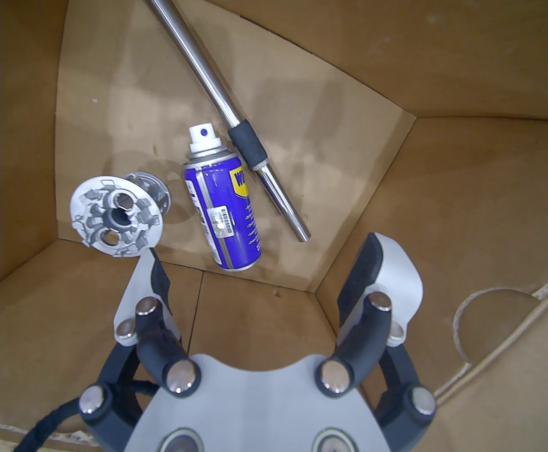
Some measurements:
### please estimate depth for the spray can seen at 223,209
about 16.1 cm

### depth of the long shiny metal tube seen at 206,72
about 14.1 cm

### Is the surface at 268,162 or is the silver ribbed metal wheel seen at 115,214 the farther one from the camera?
the surface at 268,162

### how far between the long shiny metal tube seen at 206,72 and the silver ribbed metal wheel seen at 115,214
about 11.8 cm

